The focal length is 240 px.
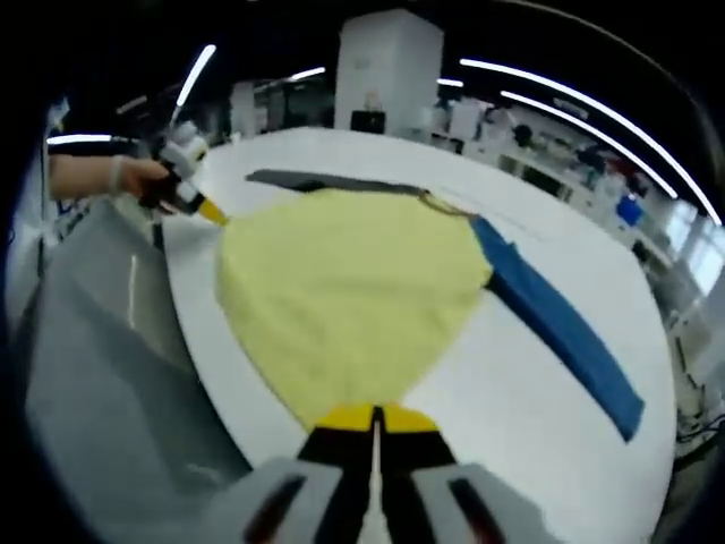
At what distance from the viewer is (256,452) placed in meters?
0.125

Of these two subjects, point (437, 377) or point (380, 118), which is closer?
point (437, 377)

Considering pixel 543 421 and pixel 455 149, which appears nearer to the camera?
pixel 543 421

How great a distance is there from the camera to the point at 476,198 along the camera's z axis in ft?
1.659

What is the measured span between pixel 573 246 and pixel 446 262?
41.6 centimetres

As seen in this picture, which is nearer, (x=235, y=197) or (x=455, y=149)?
(x=235, y=197)

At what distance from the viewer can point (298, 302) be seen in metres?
0.231

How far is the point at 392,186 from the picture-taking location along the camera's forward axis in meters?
0.479

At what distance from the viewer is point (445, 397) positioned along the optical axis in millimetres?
171

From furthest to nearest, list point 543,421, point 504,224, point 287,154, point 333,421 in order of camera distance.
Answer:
point 287,154, point 504,224, point 543,421, point 333,421

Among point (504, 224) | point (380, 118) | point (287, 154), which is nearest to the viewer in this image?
point (504, 224)

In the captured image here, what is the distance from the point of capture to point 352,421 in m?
0.088

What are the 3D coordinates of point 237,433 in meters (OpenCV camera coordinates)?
(-0.102, 0.106, 0.133)

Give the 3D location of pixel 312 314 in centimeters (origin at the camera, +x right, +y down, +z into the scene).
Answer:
(-5.9, 2.2, 22.1)

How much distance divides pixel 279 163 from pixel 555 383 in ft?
2.694

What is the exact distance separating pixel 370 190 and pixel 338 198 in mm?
78

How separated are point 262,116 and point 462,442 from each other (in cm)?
582.9

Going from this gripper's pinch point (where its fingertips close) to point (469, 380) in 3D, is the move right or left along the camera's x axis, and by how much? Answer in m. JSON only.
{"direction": "right", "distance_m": 0.071}

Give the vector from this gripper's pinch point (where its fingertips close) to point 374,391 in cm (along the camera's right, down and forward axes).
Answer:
(-1.1, 2.1, 4.4)

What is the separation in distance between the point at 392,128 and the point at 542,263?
111.07 inches

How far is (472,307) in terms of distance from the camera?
24.1cm

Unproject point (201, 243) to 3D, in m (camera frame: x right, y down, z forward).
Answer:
(-0.275, -0.077, 0.300)

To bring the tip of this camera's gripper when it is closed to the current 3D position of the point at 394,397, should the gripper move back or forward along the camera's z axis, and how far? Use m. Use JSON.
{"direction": "forward", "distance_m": 0.041}

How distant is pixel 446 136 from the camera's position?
90.17 inches

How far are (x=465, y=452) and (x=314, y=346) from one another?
0.151m

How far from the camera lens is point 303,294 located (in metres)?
0.239

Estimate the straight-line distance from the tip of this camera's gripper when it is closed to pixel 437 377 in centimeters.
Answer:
7.2
